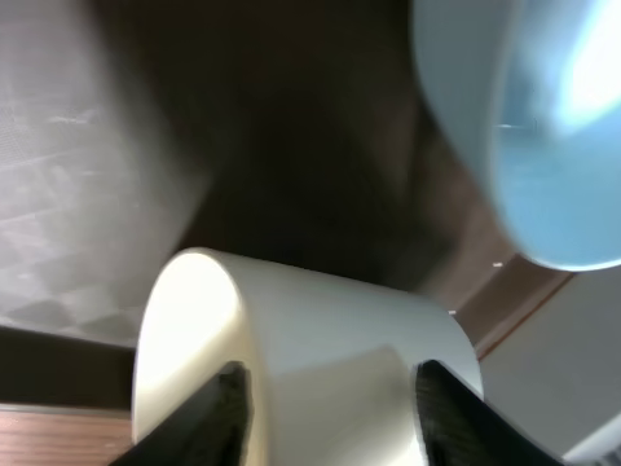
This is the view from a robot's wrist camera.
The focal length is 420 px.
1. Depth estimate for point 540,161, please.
~0.121 m
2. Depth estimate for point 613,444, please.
~0.181 m
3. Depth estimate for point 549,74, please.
~0.118 m
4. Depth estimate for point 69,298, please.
~0.115 m
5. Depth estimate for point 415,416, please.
~0.092 m
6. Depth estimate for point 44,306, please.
~0.114 m
